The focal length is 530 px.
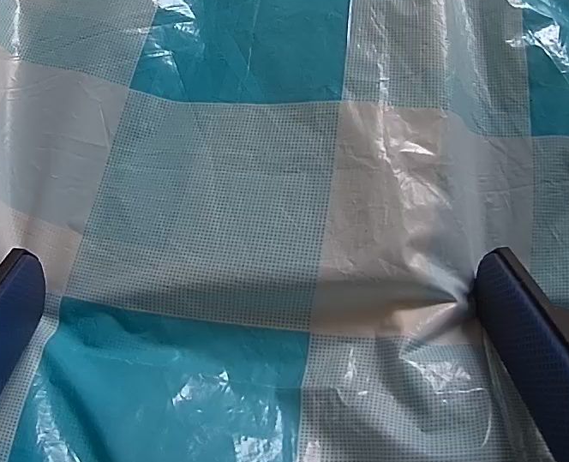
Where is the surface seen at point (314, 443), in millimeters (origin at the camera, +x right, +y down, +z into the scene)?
(6, 43, 99)

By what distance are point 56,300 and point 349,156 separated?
0.239ft

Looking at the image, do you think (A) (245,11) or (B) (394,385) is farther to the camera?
(A) (245,11)

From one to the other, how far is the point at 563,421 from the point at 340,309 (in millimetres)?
50

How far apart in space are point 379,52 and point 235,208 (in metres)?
0.053

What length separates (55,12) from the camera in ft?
0.411

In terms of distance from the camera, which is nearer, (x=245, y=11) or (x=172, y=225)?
(x=172, y=225)

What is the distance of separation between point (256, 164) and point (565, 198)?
0.076 metres

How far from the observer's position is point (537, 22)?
0.130 m

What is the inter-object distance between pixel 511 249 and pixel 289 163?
0.056 metres

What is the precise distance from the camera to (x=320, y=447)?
0.099 m

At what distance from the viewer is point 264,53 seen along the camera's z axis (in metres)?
0.129

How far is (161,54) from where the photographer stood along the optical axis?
12.8cm

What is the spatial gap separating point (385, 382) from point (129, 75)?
94 millimetres

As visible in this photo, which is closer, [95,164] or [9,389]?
[9,389]

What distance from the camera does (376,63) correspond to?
0.406 feet

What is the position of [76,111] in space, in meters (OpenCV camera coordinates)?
(-0.051, -0.028, 0.121)

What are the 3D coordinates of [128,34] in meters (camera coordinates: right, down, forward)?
(-0.041, -0.051, 0.128)

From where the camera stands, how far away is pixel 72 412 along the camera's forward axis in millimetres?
97

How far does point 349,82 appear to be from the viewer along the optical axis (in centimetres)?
12.3

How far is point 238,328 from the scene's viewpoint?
10.8cm
